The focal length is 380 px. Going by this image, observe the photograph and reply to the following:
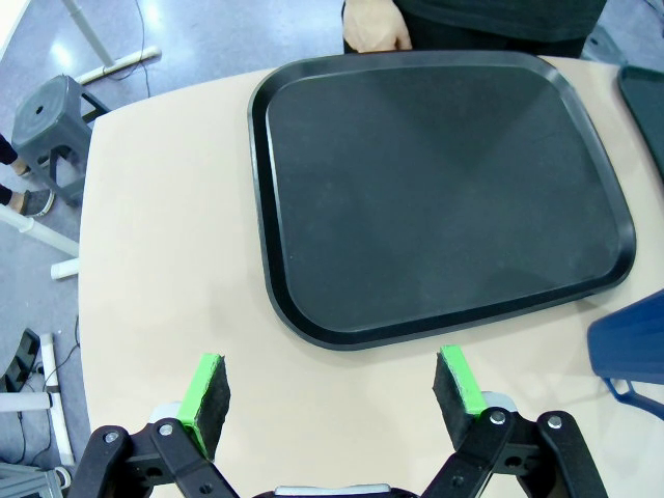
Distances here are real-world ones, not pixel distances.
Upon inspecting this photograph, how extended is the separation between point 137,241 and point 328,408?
0.671 ft

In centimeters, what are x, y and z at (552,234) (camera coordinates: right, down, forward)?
(19.1, -1.7, 28.6)

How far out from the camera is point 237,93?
1.069ft

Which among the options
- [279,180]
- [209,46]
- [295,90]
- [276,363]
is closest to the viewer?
[276,363]

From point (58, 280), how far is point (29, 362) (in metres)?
0.33

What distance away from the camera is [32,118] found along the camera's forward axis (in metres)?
0.88

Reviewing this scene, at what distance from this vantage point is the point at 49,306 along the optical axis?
1.11 m

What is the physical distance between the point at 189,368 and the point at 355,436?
5.24 inches

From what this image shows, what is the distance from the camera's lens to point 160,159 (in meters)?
0.31

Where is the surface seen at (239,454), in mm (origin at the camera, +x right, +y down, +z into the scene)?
(-68, 148, 246)

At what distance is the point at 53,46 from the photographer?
1.49 metres

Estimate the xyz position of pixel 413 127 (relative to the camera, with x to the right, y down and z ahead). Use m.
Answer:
(0.072, -0.112, 0.312)

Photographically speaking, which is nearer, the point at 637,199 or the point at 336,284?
the point at 336,284

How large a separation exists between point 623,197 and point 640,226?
1.72 inches

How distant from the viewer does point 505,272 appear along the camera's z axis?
27.8cm

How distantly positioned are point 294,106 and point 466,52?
18.7 cm

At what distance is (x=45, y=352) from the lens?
1.03 m

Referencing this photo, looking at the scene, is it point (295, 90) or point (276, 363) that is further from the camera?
point (295, 90)

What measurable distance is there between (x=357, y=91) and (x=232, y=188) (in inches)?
5.62

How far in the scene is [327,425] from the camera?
252mm

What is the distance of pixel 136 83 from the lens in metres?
1.37

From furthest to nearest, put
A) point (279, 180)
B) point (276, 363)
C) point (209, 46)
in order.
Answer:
1. point (209, 46)
2. point (279, 180)
3. point (276, 363)

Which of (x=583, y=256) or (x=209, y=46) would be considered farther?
(x=209, y=46)
